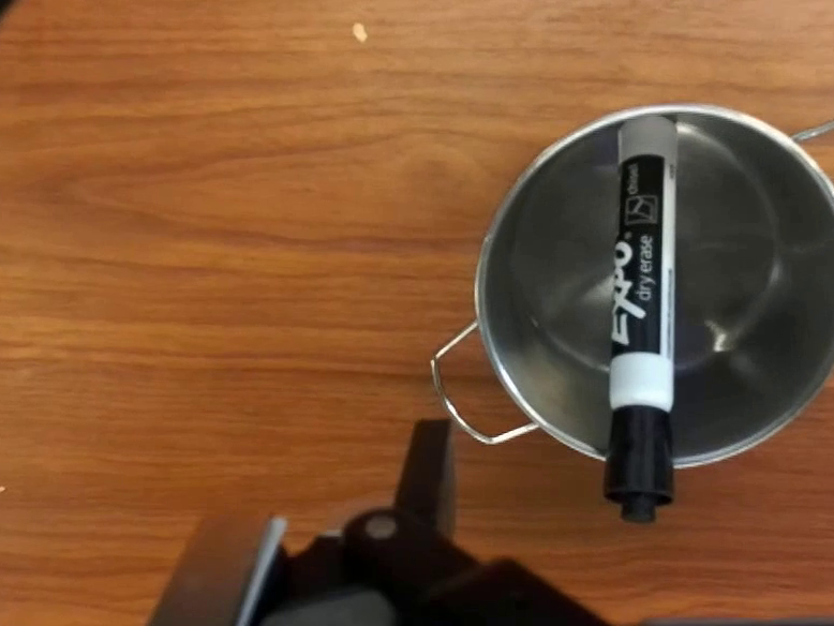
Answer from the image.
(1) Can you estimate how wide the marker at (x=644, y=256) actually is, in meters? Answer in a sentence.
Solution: Measured across, the marker at (x=644, y=256) comes to 0.016 m.
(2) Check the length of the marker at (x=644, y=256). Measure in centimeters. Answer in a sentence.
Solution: The actual length of the marker at (x=644, y=256) is close to 10.3 cm.
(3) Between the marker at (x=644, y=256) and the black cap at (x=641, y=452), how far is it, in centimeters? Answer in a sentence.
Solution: A straight line from the black cap at (x=641, y=452) to the marker at (x=644, y=256) would be 5.3 cm long.
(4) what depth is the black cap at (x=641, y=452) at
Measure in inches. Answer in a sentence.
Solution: The estimated depth of the black cap at (x=641, y=452) from the camera is 7.5 in.
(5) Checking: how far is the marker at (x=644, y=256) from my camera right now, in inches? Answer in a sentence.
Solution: The camera sees the marker at (x=644, y=256) at a depth of 8.2 in.
